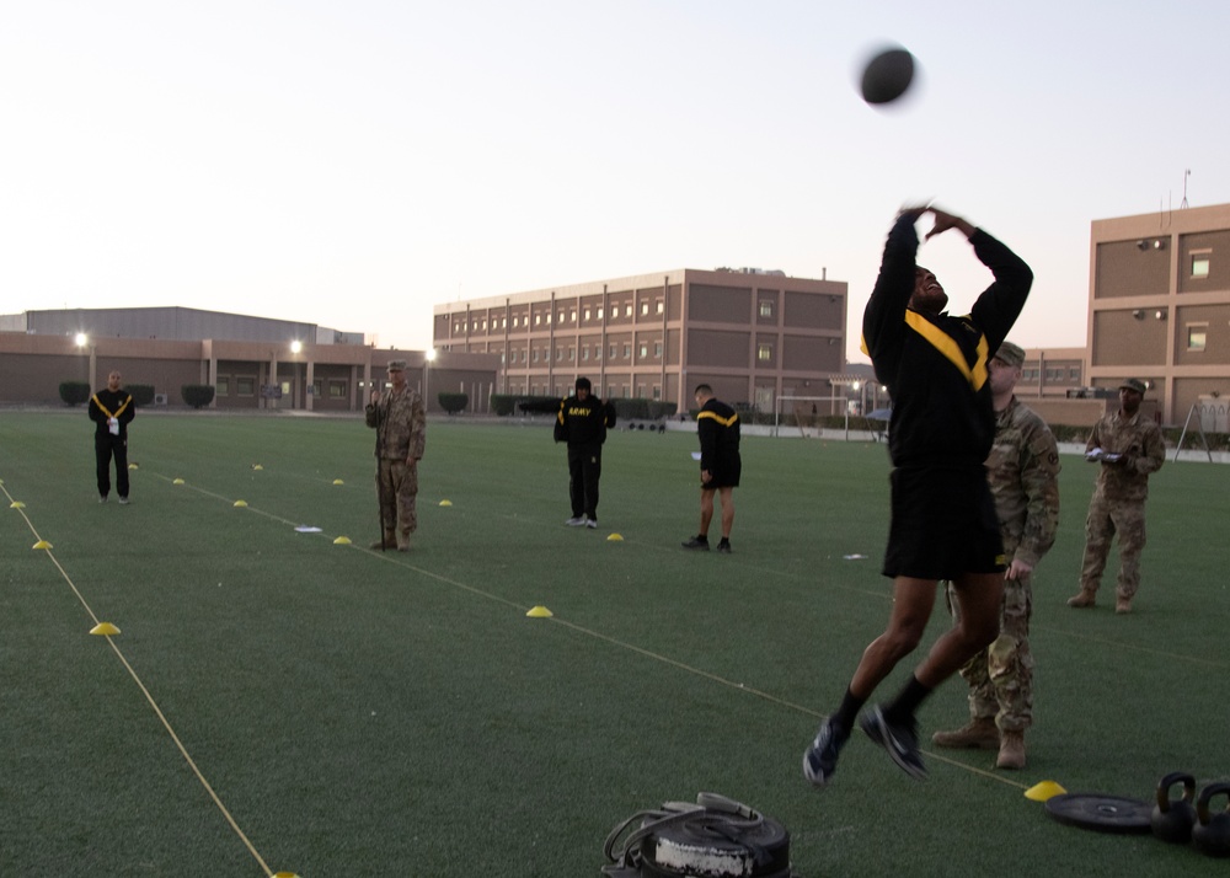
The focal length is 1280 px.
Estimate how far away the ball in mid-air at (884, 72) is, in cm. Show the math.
Edge pixels: (886, 47), (886, 105)
Physical size ≈ 22.2 cm
Size in the image = 105 − 47 = 58 px
Distance from the camera = focal length × physical size / size in the image = 1280 × 22.2 / 58 = 489.9 cm
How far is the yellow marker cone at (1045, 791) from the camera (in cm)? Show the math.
Edge pixels: (1026, 799), (1060, 784)
Physical size ≈ 15.5 cm
Size in the image = √((1060 − 1026)² + (799 − 784)²) = 37 px
Distance from the camera = focal length × physical size / size in the image = 1280 × 15.5 / 37 = 536.2 cm
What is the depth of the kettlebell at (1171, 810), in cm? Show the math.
Edge pixels: (1179, 771), (1169, 842)
Physical size ≈ 27.1 cm
Size in the image = √((1179 − 1169)² + (842 − 771)²) = 72 px
Distance from the camera = focal length × physical size / size in the image = 1280 × 27.1 / 72 = 481.8 cm
